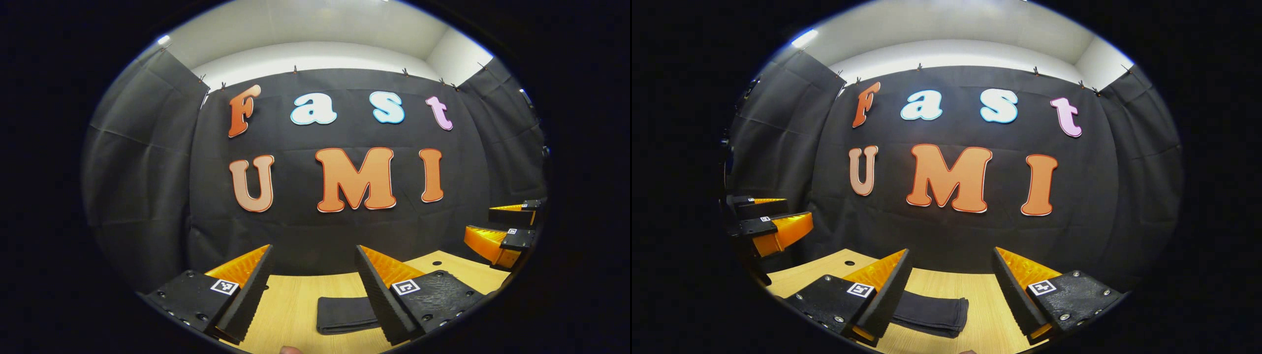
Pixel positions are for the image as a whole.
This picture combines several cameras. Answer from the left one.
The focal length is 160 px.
**Question:** Which is more close to camera, the spot at (374,291) or the spot at (298,160)?
**Answer:** the spot at (374,291)

**Question:** What's the as-the-crow-flies distance from the spot at (203,208) to the spot at (296,257)? A rough figure will do.
**Answer:** 61 cm

**Question:** Give the depth of the spot at (296,257) relative to the camera. A rough figure will do.
**Answer:** 75 cm

**Question:** How far into the scene is the spot at (203,208), counting from the camera? A rough figure will do.
**Answer:** 75 cm

**Question:** Need to know the nearer one: the spot at (270,131) or the spot at (400,197).
**Answer:** the spot at (400,197)

